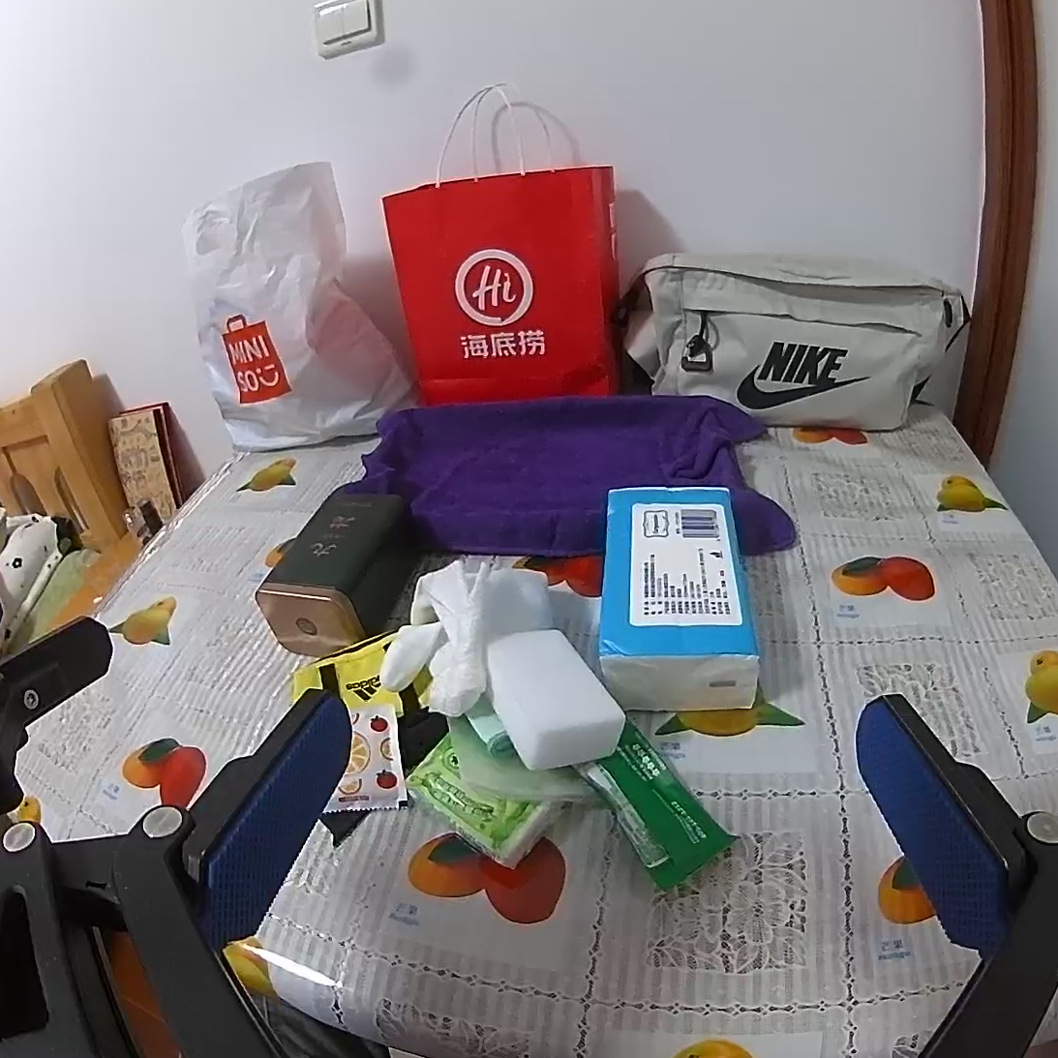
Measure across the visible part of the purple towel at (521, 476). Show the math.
Real size ≈ 34.4 cm
Opposite edges: (361, 477), (743, 475)
Apparent size = √((743 - 361)² + (477 - 475)²) = 382 px
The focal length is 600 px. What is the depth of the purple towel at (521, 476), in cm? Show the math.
Depth = focal length × real size / apparent size = 600 × 34.4 / 382 = 54.0 cm
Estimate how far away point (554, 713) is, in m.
0.28
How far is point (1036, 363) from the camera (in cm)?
57.9
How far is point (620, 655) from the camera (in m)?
0.32
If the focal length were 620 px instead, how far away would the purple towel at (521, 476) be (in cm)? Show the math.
Depth = focal length × real size / apparent size = 620 × 34.4 / 382 = 55.8 cm
